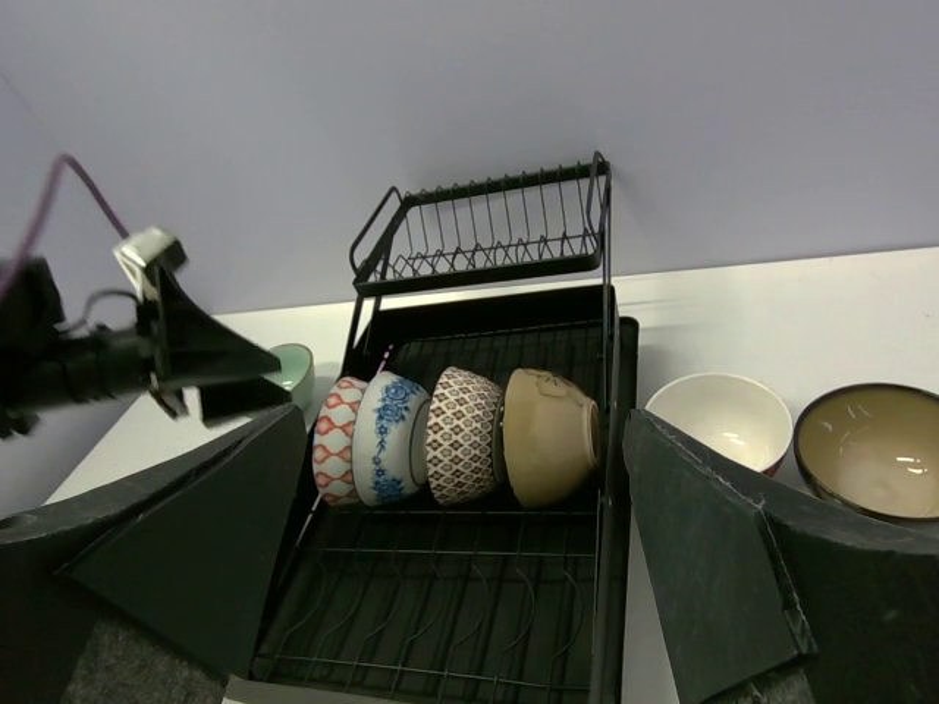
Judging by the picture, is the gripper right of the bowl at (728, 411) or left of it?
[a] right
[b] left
b
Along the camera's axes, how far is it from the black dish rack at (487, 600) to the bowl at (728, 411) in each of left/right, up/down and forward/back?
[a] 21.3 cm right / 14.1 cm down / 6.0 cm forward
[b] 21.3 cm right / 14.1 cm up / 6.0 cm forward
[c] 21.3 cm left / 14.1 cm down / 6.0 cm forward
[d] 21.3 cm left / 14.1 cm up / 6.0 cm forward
b
